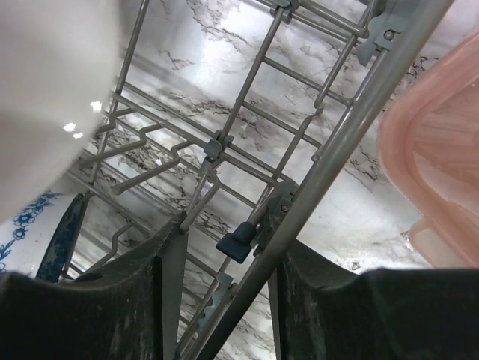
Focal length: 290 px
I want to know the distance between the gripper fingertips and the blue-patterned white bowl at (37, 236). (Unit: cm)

13.2cm

